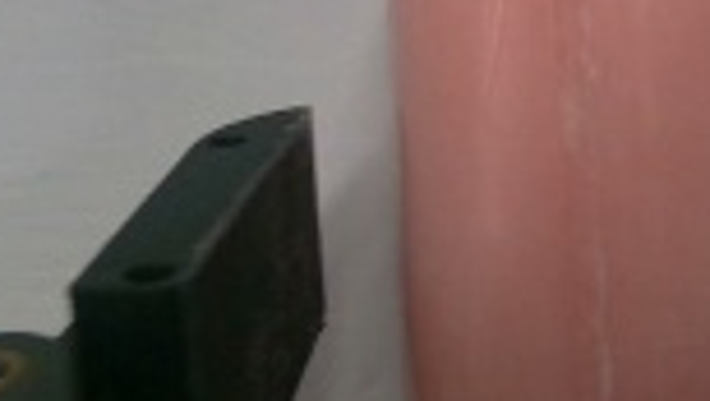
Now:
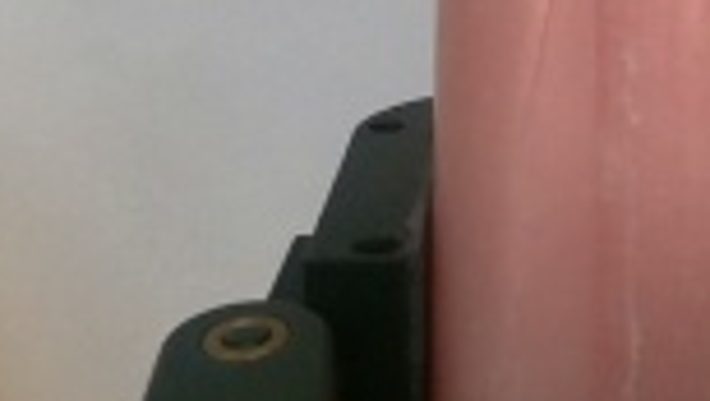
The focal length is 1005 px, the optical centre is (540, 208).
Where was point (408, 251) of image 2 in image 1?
on the gripper
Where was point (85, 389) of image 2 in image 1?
out of view
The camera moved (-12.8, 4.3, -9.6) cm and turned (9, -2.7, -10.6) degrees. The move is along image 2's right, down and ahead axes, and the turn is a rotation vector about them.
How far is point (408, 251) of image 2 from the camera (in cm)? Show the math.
In image 1: it moves with the camera, so can't triangulate
Depth by eye ≈ 8.0 cm
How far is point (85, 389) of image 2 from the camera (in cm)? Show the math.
In image 1: out of view, so can't triangulate
Depth by eye ≈ 18.5 cm
